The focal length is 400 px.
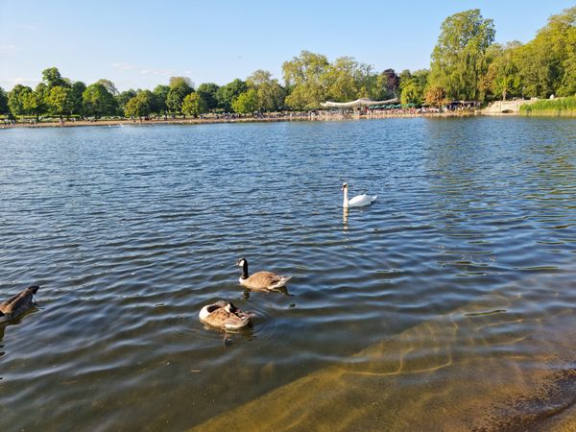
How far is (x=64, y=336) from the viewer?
304 inches

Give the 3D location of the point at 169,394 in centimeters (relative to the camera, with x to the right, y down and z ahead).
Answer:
(-176, 265, 596)

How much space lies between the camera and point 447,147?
35625mm

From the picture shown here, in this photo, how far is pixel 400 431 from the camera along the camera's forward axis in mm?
5004

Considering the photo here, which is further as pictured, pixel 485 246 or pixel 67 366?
pixel 485 246

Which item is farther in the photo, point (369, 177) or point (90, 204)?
point (369, 177)

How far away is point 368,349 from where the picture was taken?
677 centimetres

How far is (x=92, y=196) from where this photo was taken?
20.3 m

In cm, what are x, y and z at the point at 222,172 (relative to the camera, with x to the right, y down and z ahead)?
(-443, -294, 2700)

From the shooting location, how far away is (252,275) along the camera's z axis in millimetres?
9797

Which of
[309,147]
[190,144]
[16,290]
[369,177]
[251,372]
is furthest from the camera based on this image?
[190,144]

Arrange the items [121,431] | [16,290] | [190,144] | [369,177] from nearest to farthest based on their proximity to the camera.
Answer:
[121,431] → [16,290] → [369,177] → [190,144]

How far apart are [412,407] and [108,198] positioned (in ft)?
59.6

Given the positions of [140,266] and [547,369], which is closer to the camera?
[547,369]

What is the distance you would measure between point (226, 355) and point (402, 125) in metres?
76.5

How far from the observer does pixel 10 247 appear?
13.1 metres

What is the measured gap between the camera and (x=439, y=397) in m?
5.54

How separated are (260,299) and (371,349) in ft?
9.69

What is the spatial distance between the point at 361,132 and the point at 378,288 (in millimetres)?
58103

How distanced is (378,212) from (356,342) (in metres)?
9.24

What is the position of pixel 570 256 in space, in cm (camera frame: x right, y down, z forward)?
(722, 104, 1024)

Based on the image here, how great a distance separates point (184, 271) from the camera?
34.4ft

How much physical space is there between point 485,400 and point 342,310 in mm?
3176
